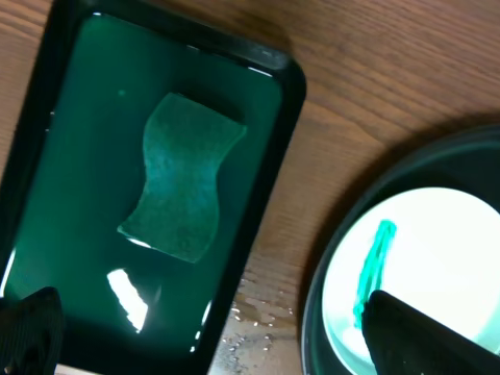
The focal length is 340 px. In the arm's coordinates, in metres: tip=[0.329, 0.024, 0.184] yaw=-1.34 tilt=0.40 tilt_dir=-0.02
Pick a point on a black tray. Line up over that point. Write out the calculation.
Black tray: at (485, 161)
Spot straight below the gripper: (190, 216)
Error right in the image ≈ 0.267 m
Error up in the image ≈ 0.045 m
Image right, in the arm's axes = (cos(yaw), sin(yaw)) = (cos(-1.34), sin(-1.34)) = (0.229, -0.973)
Image up, in the arm's axes = (-sin(yaw), cos(yaw)) = (0.973, 0.229)
Move = error right × image right + error up × image up = 0.267 × (0.229, -0.973) + 0.045 × (0.973, 0.229) = (0.105, -0.249) m
Goal = tip + move = (0.329, 0.024) + (0.105, -0.249) = (0.434, -0.225) m
Distance to move = √(0.105² + (-0.249)²) = 0.270 m
Lined up to begin with (within 0.02 m)? 0.270 ≥ 0.02, so no
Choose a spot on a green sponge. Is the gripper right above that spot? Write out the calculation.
Green sponge: at (192, 134)
Spot straight below the gripper: (190, 216)
Error right in the image ≈ 0.001 m
Error up in the image ≈ 0.061 m
Image right, in the arm's axes = (cos(yaw), sin(yaw)) = (cos(-1.34), sin(-1.34)) = (0.229, -0.973)
Image up, in the arm's axes = (-sin(yaw), cos(yaw)) = (0.973, 0.229)
Move = error right × image right + error up × image up = 0.001 × (0.229, -0.973) + 0.061 × (0.973, 0.229) = (0.060, 0.013) m
Goal = tip + move = (0.329, 0.024) + (0.060, 0.013) = (0.389, 0.037) m
Distance to move = √(0.060² + 0.013²) = 0.061 m
Lined up (within 0.02 m)? 0.061 ≥ 0.02, so no
